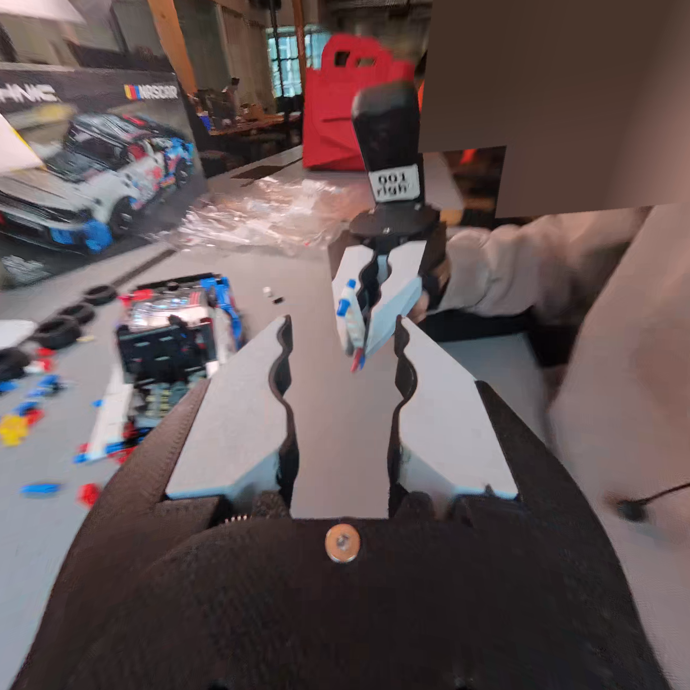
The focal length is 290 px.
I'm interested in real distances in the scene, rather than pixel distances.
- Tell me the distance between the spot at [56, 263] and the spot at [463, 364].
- Approximately 63.9 cm
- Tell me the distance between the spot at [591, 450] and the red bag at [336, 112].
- Approximately 100.4 cm
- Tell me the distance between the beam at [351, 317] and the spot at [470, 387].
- Approximately 8.8 cm
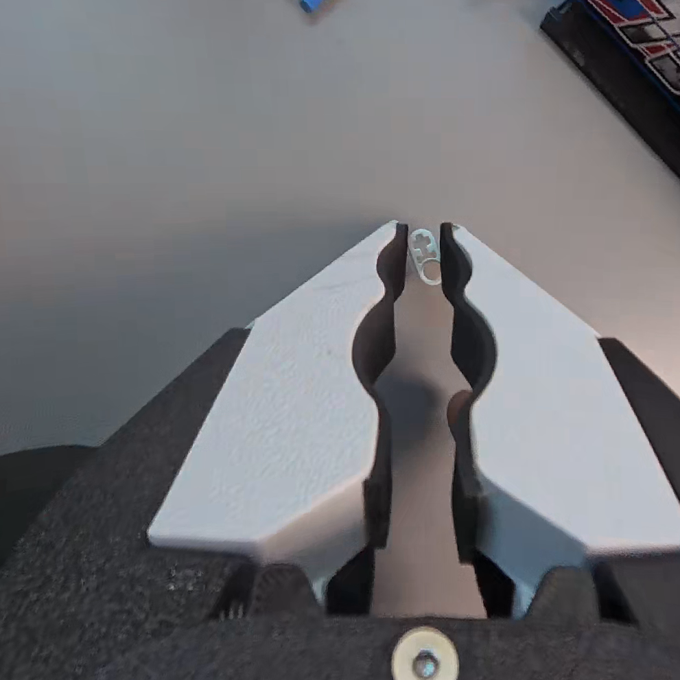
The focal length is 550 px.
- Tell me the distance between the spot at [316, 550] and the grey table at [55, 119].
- Approximately 14.5 cm
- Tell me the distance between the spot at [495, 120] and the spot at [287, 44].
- Approximately 6.7 cm
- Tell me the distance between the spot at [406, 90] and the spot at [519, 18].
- Approximately 4.6 cm
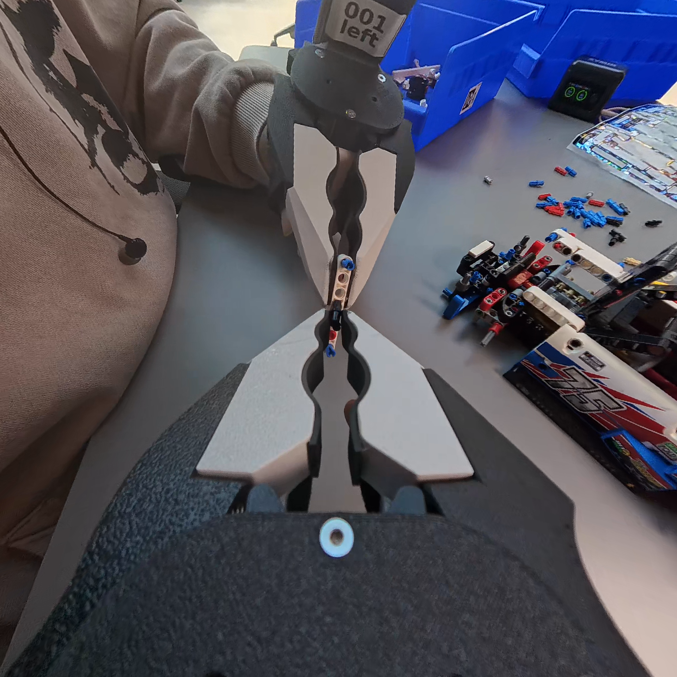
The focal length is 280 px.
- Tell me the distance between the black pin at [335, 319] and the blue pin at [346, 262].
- Approximately 3.0 cm
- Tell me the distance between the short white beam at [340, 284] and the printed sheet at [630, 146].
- Approximately 50.0 cm
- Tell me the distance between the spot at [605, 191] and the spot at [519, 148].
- Approximately 12.1 cm
